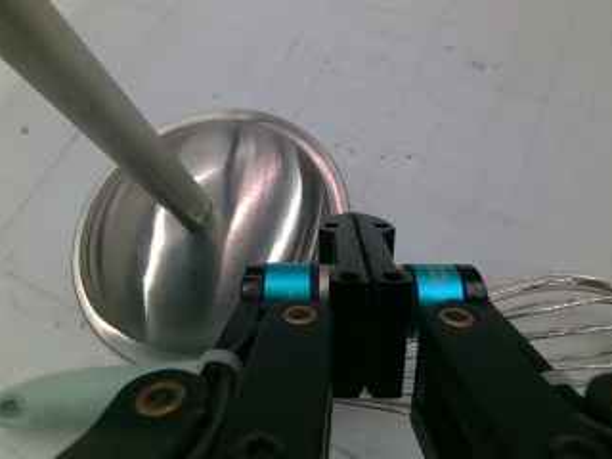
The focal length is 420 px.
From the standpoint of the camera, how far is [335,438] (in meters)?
0.171

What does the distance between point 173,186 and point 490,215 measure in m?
0.148

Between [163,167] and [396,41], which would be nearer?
[163,167]

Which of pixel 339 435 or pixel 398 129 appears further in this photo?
pixel 398 129

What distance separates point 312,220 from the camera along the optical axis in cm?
20.7

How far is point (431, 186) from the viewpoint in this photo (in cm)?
21.1

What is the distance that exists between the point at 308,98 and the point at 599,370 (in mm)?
197

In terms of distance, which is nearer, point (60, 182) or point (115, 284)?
point (115, 284)

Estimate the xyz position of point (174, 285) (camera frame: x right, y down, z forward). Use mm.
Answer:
(-63, 27, 202)

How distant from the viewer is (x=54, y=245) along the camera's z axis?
0.228 m

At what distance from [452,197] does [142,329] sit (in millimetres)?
164

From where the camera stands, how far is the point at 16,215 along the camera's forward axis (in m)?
0.240

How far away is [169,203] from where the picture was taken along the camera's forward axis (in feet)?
0.601

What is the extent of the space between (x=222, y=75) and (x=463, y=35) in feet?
0.493

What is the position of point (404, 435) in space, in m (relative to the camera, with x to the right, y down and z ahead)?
(0.040, 0.084, 0.168)

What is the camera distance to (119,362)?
19.8 centimetres

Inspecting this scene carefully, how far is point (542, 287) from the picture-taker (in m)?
0.183
